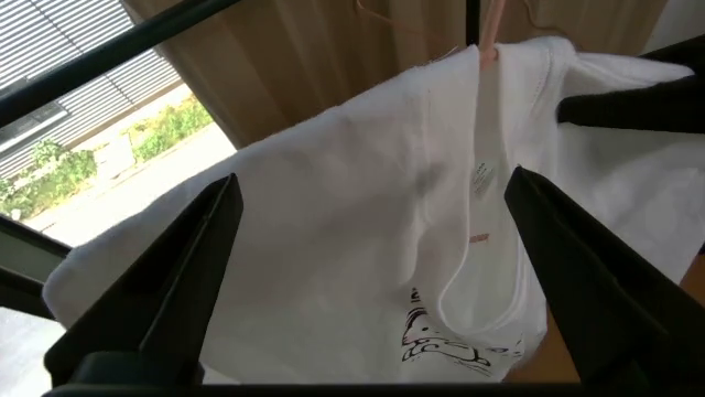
Could you check which is nearer to the camera, the surface at (559, 21) or the surface at (212, 60)?

the surface at (212, 60)

Estimate how far from the lens the surface at (257, 72) is.

~27.8 inches

What's the depth to the surface at (216, 30)?

~23.9 inches

What distance separates the surface at (296, 55) from the camera?

~27.1 inches

The surface at (289, 88) is how far from the surface at (559, 21)?

~30.8 inches

Let me know the depth of the surface at (289, 88).

~29.7 inches

Measure how far the surface at (296, 55) and the surface at (212, 60) are from each other.

~6.1 inches

Quick one: depth of the surface at (293, 54)?

~27.0 inches

